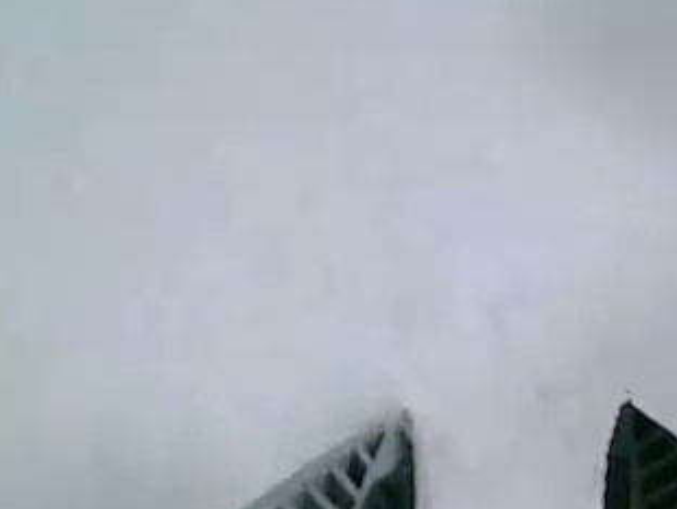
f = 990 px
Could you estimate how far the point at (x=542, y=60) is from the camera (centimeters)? About 28.9 centimeters.
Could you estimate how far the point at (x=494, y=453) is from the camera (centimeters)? About 22.5 centimeters.
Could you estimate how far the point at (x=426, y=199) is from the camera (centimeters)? About 26.8 centimeters.
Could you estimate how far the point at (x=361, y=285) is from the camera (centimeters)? About 25.7 centimeters.
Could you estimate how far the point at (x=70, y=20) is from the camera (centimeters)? About 33.3 centimeters.
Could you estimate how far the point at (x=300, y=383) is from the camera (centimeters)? About 24.4 centimeters.
